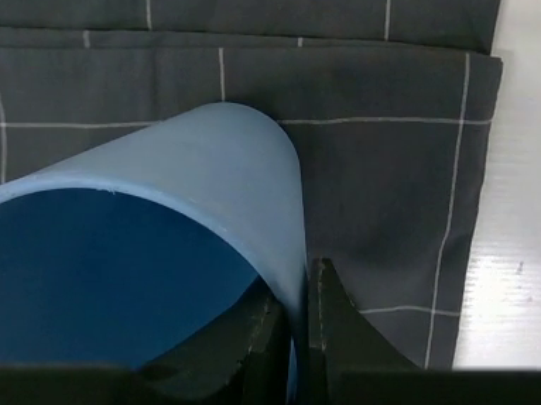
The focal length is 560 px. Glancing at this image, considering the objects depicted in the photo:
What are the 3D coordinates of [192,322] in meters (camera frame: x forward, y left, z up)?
(0.187, 0.025, -0.040)

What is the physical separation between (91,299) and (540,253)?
0.191m

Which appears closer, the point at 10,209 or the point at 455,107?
the point at 10,209

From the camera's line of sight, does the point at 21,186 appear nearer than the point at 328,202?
Yes

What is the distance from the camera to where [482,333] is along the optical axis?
26.1 centimetres

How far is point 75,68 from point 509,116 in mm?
183

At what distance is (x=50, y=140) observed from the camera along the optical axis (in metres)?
0.250

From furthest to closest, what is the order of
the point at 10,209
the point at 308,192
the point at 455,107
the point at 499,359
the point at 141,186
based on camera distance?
the point at 499,359, the point at 308,192, the point at 455,107, the point at 10,209, the point at 141,186

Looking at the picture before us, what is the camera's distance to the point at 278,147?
206 millimetres

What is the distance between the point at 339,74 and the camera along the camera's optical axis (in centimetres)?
22.4

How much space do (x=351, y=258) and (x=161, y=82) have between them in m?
0.113

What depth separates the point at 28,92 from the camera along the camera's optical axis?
0.800 feet

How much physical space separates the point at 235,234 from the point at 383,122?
138 millimetres

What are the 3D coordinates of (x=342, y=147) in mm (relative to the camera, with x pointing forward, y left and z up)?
(234, -31, 23)

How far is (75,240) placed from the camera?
17.1 centimetres

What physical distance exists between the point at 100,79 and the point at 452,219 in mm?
162

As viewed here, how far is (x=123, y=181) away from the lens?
0.110 m

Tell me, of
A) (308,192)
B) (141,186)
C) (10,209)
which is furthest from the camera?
(308,192)

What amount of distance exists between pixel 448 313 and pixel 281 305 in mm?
173

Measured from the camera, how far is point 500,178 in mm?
234

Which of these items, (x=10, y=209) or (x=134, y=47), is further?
(x=134, y=47)

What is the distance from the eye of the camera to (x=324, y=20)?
0.219m

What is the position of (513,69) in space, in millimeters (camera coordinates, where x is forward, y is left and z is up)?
(218, -100, 55)
